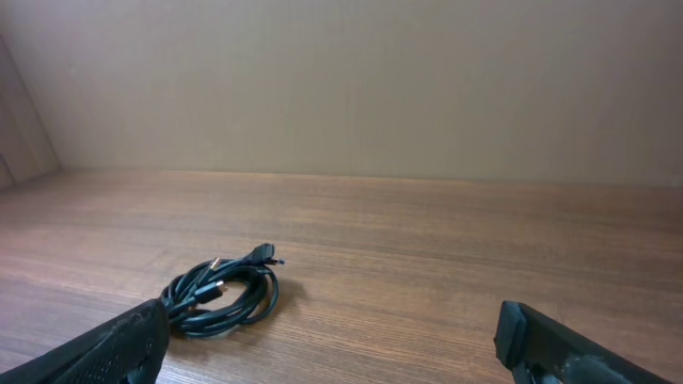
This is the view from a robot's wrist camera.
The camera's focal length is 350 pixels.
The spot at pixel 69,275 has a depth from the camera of 18.0 in.
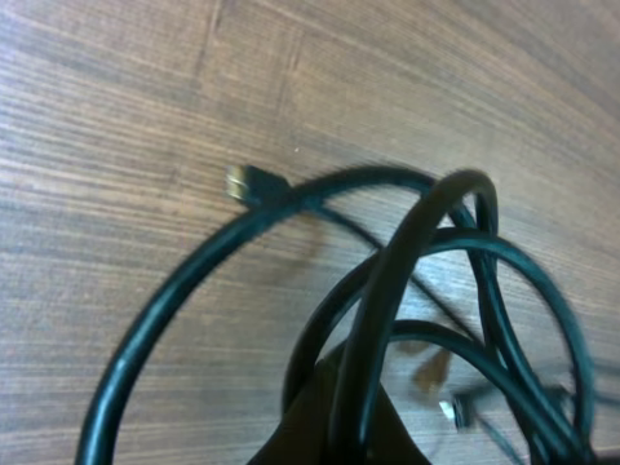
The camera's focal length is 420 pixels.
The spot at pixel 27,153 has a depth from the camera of 6.0 in.
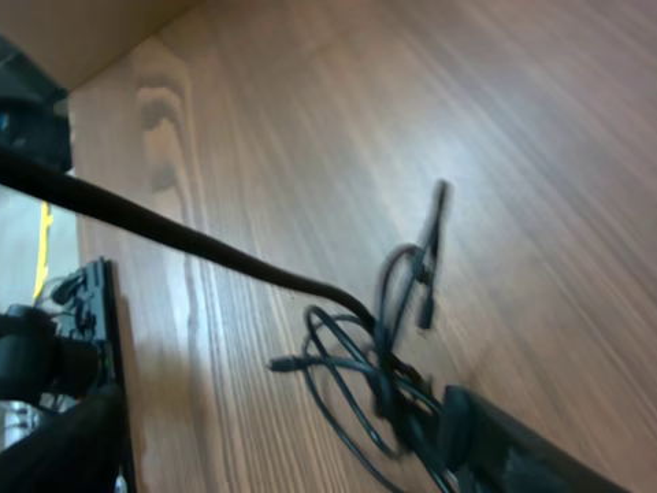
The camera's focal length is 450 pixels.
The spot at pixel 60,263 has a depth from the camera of 69.5 in.
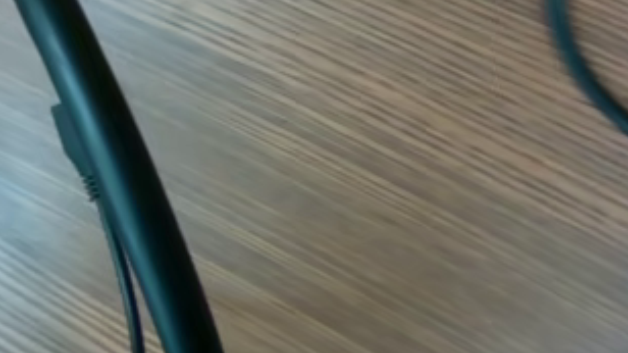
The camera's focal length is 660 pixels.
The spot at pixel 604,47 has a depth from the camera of 8.6 in.
